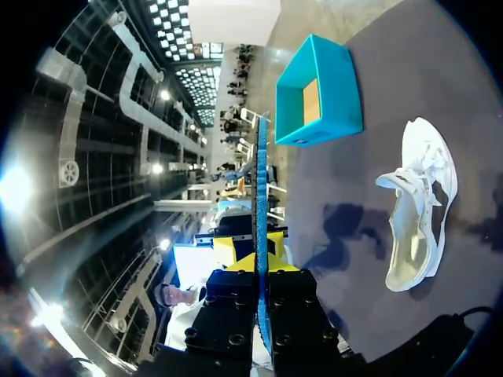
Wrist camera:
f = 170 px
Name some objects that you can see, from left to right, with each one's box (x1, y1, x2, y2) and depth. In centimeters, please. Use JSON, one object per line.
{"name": "white folding chair", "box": [240, 108, 270, 129], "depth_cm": 433.8}
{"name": "teal storage bin", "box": [275, 35, 363, 146], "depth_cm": 30.5}

